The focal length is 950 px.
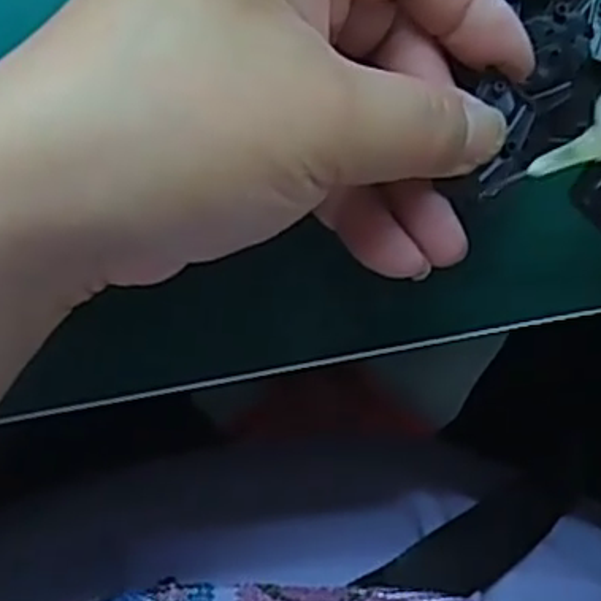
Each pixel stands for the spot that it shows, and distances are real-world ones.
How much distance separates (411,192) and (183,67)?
0.072 metres

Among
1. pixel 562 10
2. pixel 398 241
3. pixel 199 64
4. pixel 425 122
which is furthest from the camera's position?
pixel 562 10

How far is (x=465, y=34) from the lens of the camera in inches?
8.88

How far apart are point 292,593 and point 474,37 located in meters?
0.152

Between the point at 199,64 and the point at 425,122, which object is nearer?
the point at 199,64

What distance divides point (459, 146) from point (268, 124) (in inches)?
2.18

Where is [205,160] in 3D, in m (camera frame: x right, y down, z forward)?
(-0.018, -0.026, 0.179)

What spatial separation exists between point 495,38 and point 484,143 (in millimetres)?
25

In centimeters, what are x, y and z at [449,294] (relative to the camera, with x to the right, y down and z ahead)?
(4.1, -0.2, 26.0)

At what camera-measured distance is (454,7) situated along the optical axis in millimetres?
222

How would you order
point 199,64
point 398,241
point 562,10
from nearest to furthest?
point 199,64 → point 398,241 → point 562,10

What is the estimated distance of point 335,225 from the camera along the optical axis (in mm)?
236

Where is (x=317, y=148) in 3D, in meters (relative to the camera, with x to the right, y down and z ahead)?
(0.004, -0.030, 0.186)

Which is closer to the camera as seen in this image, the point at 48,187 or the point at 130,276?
the point at 48,187

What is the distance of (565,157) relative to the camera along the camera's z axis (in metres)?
0.214

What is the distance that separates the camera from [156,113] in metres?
0.176

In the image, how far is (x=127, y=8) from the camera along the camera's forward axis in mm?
182

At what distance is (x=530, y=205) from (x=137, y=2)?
4.90 inches

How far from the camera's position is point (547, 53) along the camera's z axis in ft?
0.796

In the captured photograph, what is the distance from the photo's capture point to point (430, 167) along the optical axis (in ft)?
0.695

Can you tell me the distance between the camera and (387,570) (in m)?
0.306

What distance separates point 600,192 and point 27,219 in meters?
0.150

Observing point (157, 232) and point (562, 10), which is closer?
point (157, 232)
